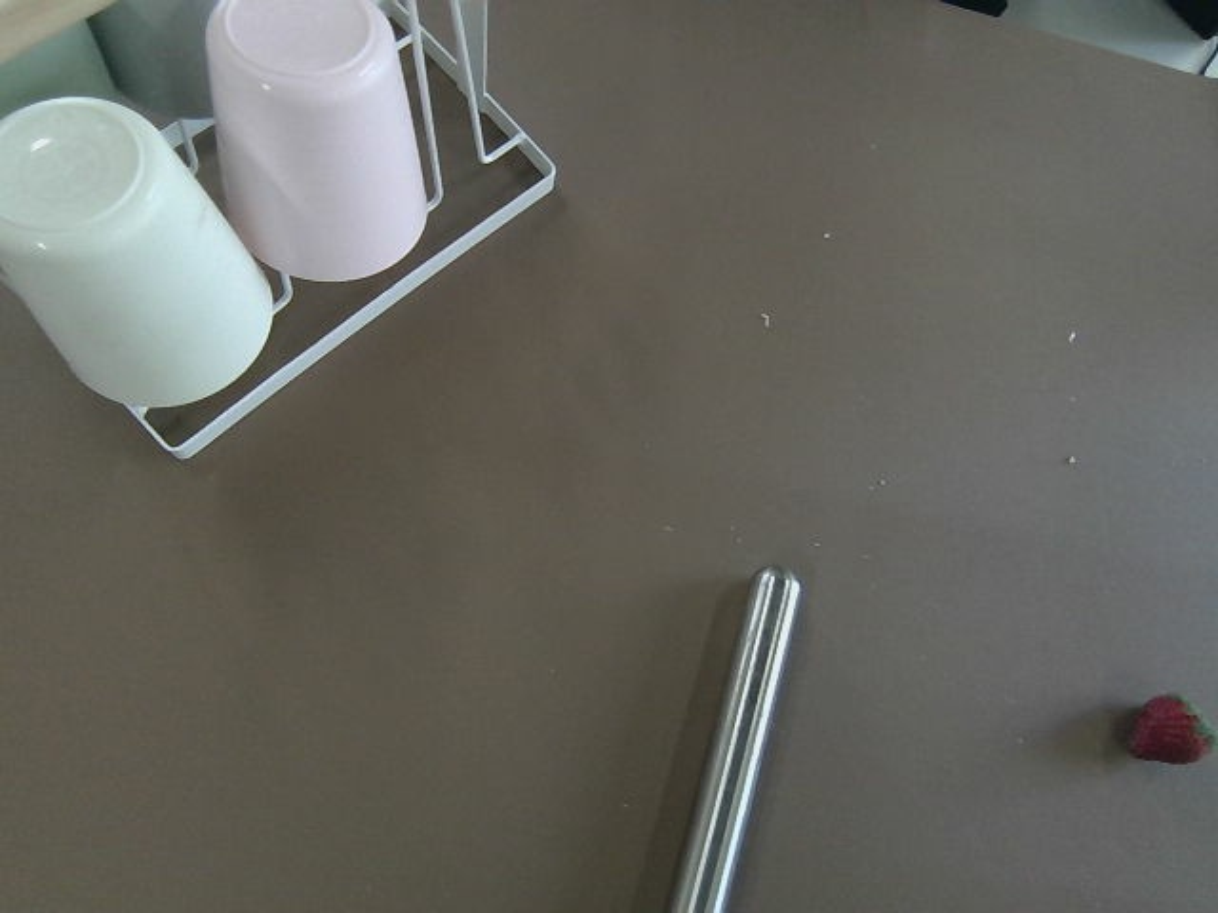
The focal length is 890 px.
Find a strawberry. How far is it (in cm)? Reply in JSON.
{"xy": [1173, 733], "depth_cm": 41.2}
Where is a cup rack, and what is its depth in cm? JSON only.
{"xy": [463, 61], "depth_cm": 36.8}
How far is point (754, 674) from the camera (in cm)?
39.7
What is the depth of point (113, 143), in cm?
25.4
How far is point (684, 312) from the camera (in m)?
0.451
